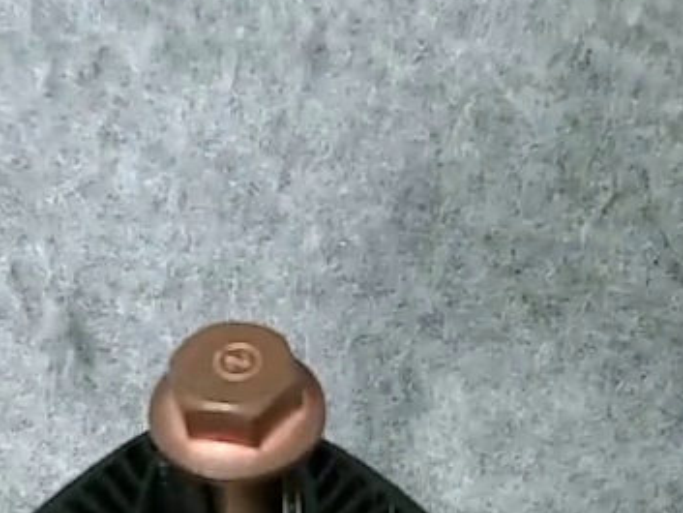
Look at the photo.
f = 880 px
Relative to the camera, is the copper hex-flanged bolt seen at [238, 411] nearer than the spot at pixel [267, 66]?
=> Yes
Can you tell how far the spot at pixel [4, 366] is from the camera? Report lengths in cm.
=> Depth: 18.0 centimeters.
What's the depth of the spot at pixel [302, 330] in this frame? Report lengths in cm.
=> About 18.4 centimeters.
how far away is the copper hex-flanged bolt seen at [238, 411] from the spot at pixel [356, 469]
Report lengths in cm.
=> Estimated: 1.9 centimeters.
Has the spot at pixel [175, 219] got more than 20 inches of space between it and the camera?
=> No
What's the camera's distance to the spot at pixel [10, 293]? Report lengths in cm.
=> Around 17.9 centimeters.
